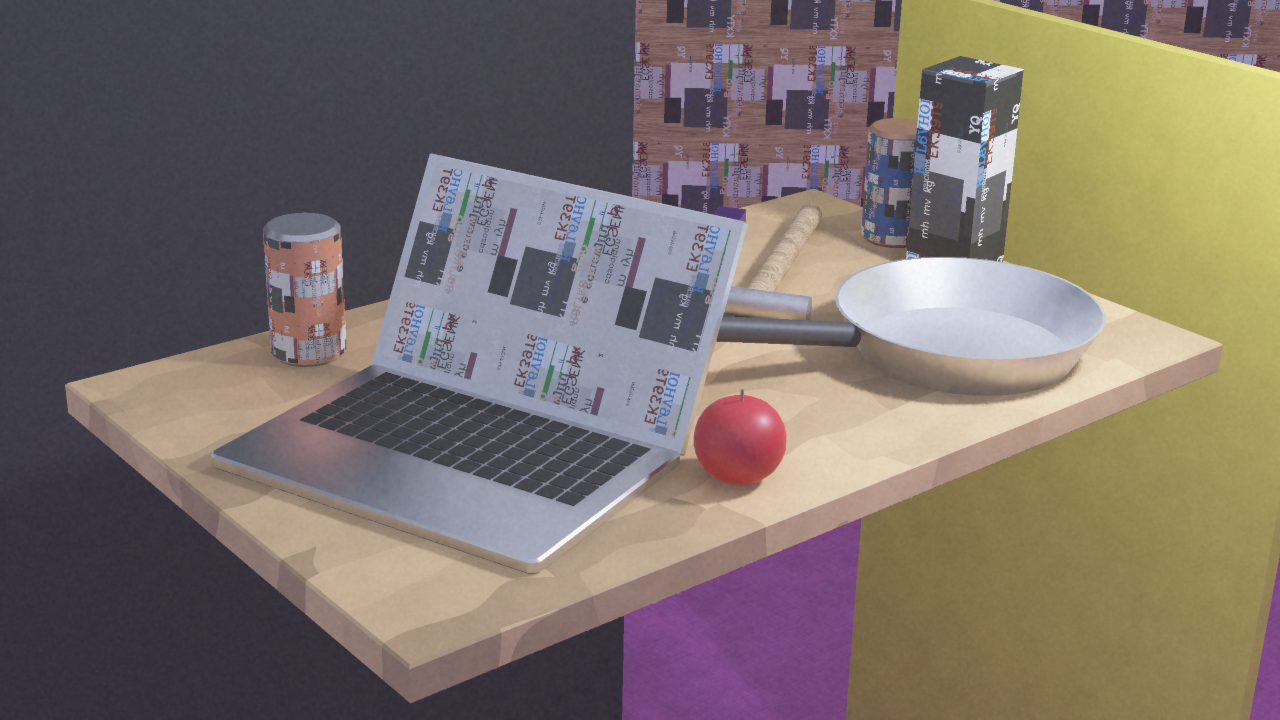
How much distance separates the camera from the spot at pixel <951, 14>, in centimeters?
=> 204 cm.
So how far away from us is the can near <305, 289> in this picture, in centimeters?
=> 158 cm.
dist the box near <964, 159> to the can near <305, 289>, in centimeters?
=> 65 cm.
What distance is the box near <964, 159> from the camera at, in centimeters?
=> 178 cm.
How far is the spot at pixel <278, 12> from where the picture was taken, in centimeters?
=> 197 cm.
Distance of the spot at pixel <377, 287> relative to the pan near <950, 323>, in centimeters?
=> 75 cm.
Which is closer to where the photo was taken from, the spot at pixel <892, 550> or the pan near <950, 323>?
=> The pan near <950, 323>.
